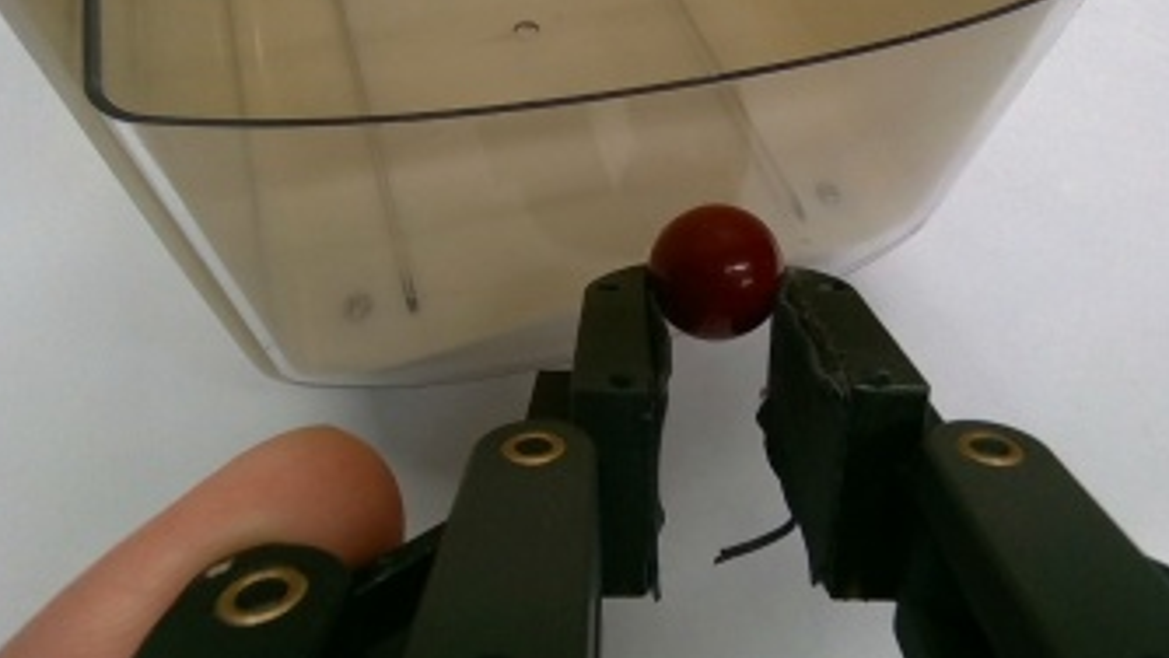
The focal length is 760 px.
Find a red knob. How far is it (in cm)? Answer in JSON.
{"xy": [719, 271], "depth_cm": 9.7}
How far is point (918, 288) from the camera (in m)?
0.170
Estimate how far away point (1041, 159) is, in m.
0.196
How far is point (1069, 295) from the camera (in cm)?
17.4
